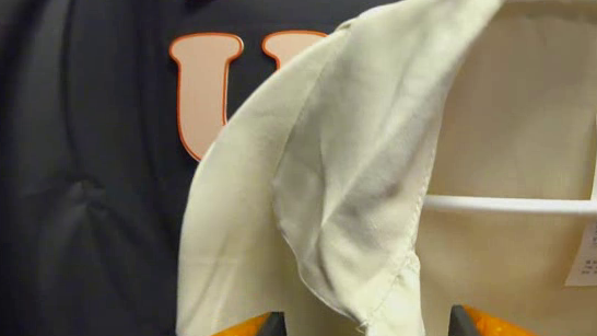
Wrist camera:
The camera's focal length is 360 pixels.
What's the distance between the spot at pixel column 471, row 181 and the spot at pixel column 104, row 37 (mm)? ~806 millimetres
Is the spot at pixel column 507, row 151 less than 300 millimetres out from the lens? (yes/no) yes
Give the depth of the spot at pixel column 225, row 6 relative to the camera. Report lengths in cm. I'd say 63 centimetres.
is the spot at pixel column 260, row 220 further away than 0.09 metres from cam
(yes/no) yes
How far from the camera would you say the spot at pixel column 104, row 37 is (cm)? It's roughly 65 centimetres from the lens.
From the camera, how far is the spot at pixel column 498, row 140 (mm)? I'd say 119 millimetres.
